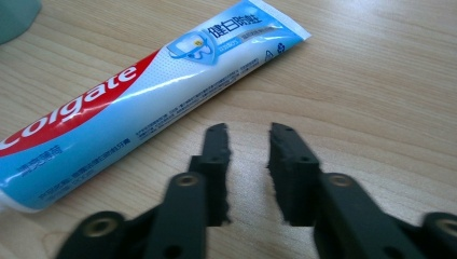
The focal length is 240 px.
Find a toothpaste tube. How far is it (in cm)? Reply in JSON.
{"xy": [57, 152], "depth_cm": 10.6}
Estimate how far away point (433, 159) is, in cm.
12.5
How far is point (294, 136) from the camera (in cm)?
9.0
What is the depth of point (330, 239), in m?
0.07
